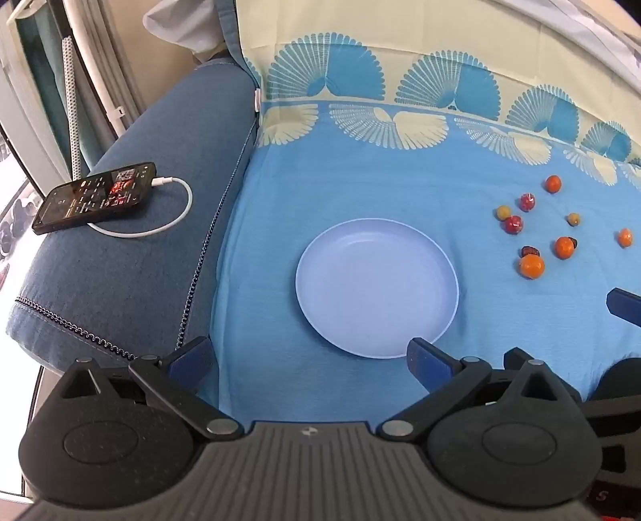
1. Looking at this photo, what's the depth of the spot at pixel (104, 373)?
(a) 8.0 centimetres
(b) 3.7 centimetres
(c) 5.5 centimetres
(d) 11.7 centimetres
(a) 8.0 centimetres
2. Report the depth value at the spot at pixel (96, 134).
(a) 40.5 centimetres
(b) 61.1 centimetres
(b) 61.1 centimetres
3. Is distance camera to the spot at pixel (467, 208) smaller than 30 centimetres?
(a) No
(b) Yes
(a) No
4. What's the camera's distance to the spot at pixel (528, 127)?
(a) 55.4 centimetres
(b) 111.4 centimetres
(a) 55.4 centimetres
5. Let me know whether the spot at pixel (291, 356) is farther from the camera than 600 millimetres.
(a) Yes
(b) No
(b) No
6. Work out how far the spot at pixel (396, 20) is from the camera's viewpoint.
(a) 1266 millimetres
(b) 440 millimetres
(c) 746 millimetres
(b) 440 millimetres
